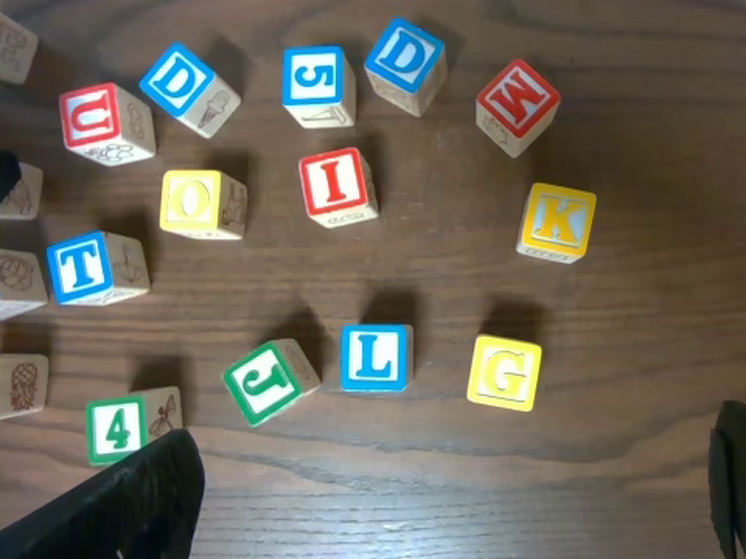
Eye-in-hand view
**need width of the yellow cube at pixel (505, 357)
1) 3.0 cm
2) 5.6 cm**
1) 3.0 cm

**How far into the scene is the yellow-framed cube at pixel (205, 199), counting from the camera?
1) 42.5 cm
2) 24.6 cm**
2) 24.6 cm

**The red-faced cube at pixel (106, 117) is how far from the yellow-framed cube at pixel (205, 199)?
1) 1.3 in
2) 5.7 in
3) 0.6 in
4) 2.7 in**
4) 2.7 in

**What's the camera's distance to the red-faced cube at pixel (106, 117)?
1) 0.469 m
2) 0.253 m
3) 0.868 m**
2) 0.253 m

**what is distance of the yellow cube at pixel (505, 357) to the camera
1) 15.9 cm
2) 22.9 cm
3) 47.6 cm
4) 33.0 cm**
2) 22.9 cm

